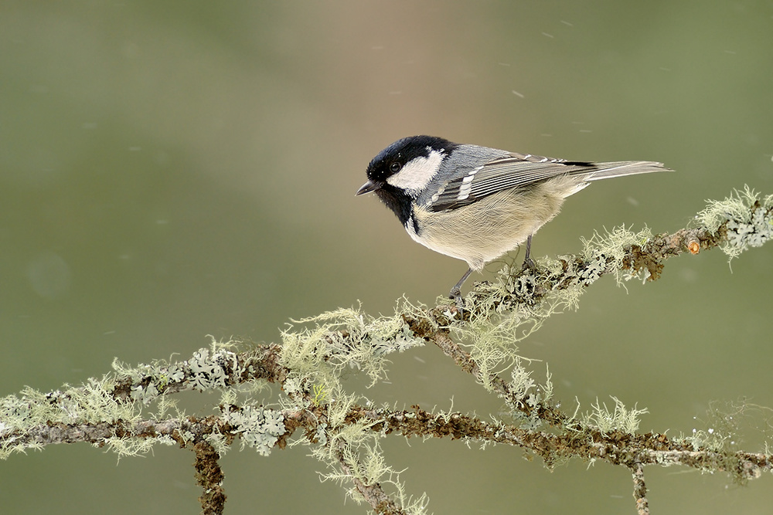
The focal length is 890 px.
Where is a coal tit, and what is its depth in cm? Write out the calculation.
Location: (479, 194)
Edges: (356, 194), (667, 168)
Apparent size = √((667 - 356)² + (194 - 168)²) = 312 px
Actual size ≈ 10.6 cm
Distance = focal length × actual size / apparent size = 890 × 10.6 / 312 = 30.2 cm
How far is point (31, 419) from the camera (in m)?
0.24
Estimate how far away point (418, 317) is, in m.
0.26
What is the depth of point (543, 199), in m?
0.30
